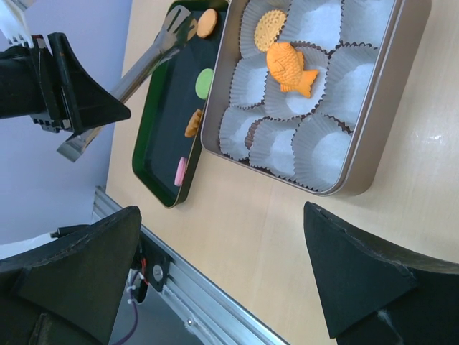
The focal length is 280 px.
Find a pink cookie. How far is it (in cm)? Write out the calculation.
Location: (182, 164)
Edge pixels: (177, 185), (184, 157)
Size in the image = sqrt((184 - 177)^2 + (185 - 157)^2) = 29 px
Real size: about 4.3 cm
Distance from the camera = focal length * real size / size in the image = 280 * 4.3 / 29 = 41.5 cm
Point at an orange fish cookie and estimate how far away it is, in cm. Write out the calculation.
Location: (284, 61)
Edge pixels: (269, 46), (311, 93)
Size in the image = sqrt((311 - 269)^2 + (93 - 46)^2) = 63 px
Real size: about 6.2 cm
Distance from the camera = focal length * real size / size in the image = 280 * 6.2 / 63 = 27.6 cm
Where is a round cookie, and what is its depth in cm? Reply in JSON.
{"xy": [270, 25], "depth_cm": 31.8}
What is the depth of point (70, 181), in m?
0.696
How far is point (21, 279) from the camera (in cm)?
6.5
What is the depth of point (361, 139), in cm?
20.7
